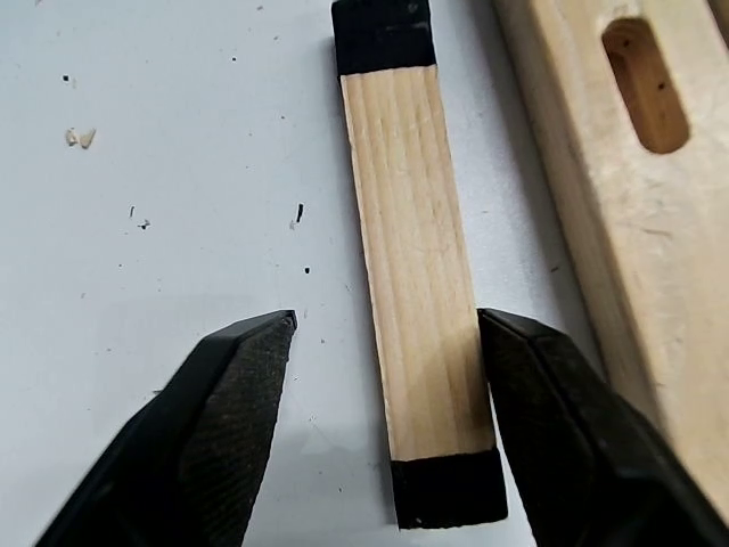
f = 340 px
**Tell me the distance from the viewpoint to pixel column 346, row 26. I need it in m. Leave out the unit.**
0.101

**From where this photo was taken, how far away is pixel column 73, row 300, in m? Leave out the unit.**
0.115

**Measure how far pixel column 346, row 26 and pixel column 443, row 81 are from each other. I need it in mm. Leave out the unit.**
34

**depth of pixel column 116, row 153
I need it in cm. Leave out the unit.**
11.8

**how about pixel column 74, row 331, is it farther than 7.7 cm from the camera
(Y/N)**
Y

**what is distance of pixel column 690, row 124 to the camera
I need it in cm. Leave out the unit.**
8.2

